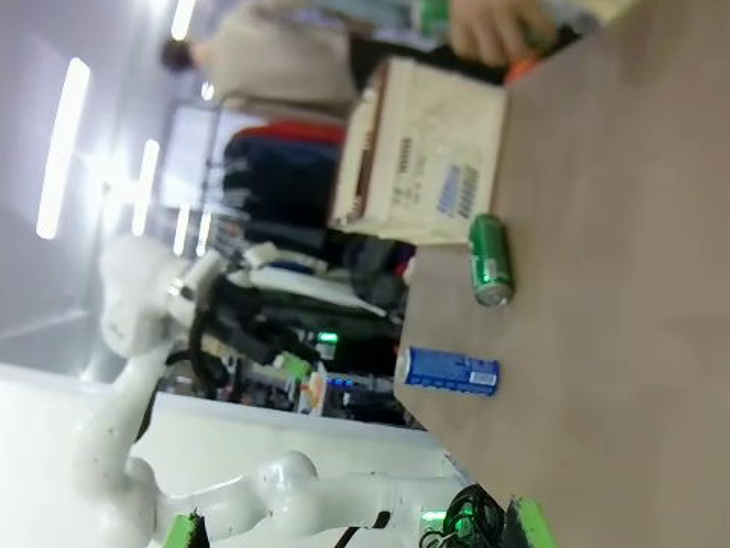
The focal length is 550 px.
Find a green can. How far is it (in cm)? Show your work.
Position in the image: (494, 286)
Edges: (471, 261), (509, 258)
Size in the image = √((509 − 471)² + (261 − 258)²) = 38 px
True size ≈ 5.1 cm
Depth = focal length × true size / size in the image = 550 × 5.1 / 38 = 73.8 cm
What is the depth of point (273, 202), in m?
2.035
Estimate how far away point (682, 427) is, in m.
0.366
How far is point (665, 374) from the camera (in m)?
0.396
